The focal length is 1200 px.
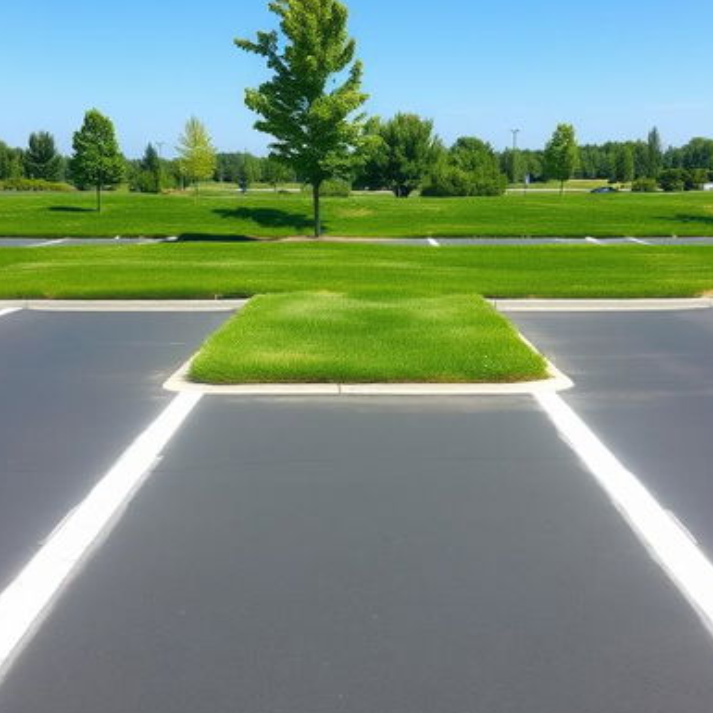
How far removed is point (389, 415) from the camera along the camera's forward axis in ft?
27.9

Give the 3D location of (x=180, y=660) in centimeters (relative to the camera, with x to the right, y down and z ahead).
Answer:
(-61, 105, 408)

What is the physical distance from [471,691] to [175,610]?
132cm

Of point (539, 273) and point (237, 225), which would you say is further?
point (237, 225)

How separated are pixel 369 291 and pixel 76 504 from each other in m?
9.99

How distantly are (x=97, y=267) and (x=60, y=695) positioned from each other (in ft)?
54.7

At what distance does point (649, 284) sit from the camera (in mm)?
17125

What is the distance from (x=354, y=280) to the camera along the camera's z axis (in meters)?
18.3

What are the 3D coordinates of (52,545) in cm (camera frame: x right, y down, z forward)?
(-139, 86, 545)

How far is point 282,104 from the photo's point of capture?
32639 mm

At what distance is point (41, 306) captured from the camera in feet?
50.6

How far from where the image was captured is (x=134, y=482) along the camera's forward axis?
6576mm

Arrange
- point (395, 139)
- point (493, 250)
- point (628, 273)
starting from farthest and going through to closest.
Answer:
point (395, 139) → point (493, 250) → point (628, 273)

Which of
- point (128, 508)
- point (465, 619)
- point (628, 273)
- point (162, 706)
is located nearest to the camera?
point (162, 706)

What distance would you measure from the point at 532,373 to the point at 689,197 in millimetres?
55555

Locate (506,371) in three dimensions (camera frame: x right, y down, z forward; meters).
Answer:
(1.23, 0.12, 9.79)

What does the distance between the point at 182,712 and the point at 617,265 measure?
1876 cm

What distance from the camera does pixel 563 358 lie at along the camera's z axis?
11.2 metres

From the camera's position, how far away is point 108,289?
53.6 feet

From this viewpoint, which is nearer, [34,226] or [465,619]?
[465,619]

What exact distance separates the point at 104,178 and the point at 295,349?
1862 inches

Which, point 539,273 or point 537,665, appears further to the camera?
point 539,273

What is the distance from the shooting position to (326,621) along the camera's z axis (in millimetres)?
4439
